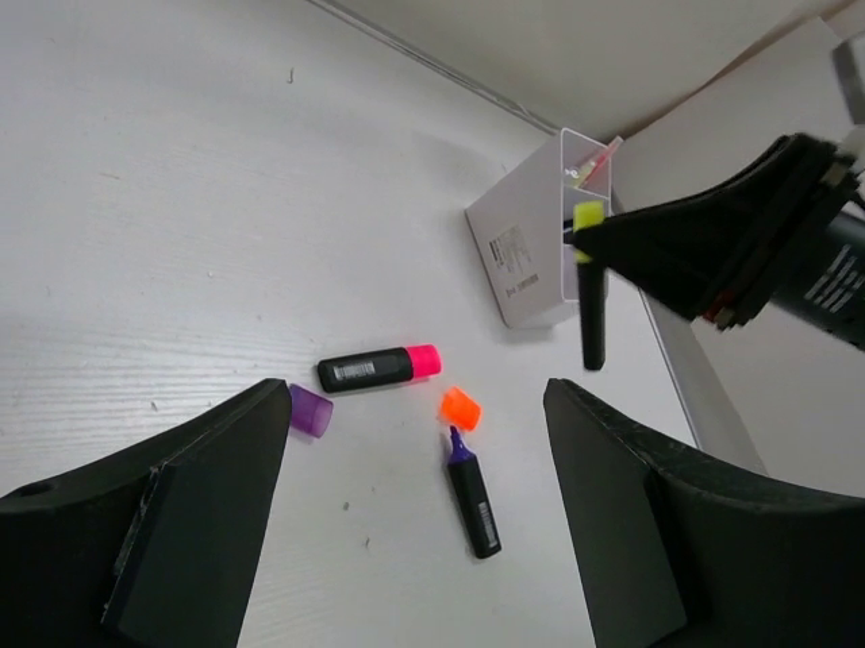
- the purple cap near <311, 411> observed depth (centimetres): 33.2
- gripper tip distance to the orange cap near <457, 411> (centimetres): 28.0
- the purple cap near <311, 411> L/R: left
